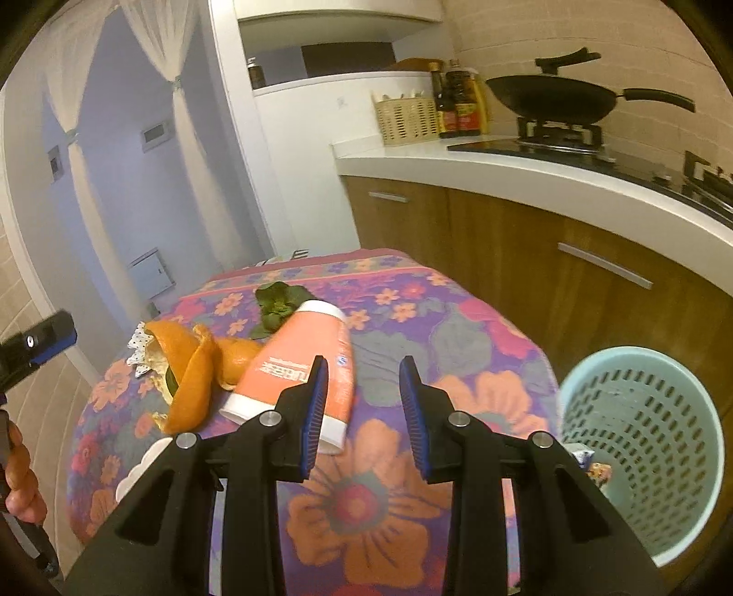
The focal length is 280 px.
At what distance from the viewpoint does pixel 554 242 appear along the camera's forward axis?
1.050 ft

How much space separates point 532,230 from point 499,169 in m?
0.10

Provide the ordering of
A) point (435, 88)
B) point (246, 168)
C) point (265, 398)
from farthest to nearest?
point (435, 88) → point (246, 168) → point (265, 398)

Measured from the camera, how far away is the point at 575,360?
356mm

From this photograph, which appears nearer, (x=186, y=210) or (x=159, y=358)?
(x=159, y=358)

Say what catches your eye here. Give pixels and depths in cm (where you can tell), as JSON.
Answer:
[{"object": "table", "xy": [480, 321], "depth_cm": 24.6}, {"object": "pale turquoise perforated basket", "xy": [641, 440]}, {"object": "salmon-orange paper cup", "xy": [297, 366], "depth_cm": 20.4}]

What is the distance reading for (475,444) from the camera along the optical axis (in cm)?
6.6

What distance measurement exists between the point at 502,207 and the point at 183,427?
0.48 meters

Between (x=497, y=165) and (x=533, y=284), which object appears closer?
(x=497, y=165)

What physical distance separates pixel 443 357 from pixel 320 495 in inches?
5.64

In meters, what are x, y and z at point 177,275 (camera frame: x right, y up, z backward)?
(-1.445, 0.172, -1.823)

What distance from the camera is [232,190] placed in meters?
0.91

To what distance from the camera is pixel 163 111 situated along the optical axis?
4.202 feet

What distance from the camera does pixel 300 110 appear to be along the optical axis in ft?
2.03

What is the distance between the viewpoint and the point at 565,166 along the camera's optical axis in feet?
0.96

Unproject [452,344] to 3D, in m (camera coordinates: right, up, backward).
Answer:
(0.074, -0.040, -0.232)

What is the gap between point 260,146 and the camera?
1.987ft

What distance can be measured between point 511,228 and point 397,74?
2.284 ft
